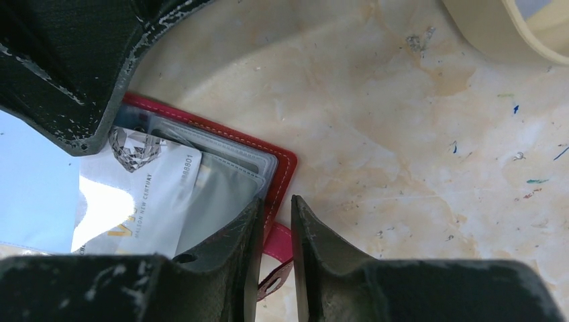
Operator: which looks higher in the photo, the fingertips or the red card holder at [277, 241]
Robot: the fingertips
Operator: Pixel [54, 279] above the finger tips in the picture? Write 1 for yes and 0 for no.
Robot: 0
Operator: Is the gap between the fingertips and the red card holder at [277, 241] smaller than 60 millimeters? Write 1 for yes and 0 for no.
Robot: 1
